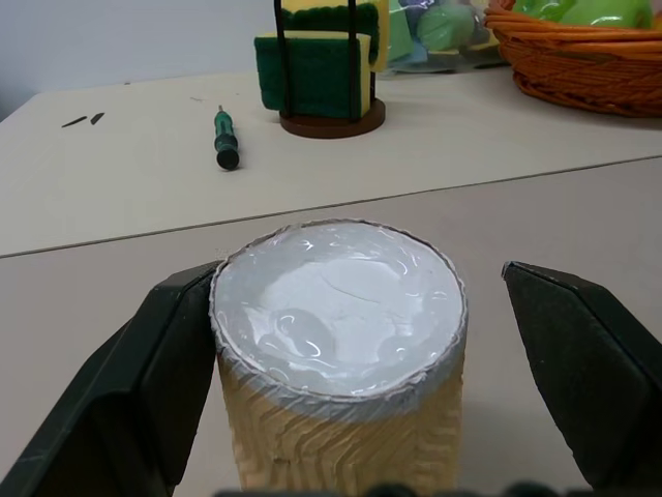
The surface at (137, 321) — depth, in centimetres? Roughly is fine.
7

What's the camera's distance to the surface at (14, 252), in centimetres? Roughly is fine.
25

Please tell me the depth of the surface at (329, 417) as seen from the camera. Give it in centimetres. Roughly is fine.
7

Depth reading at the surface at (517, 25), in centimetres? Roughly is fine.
36

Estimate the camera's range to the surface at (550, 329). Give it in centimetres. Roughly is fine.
8

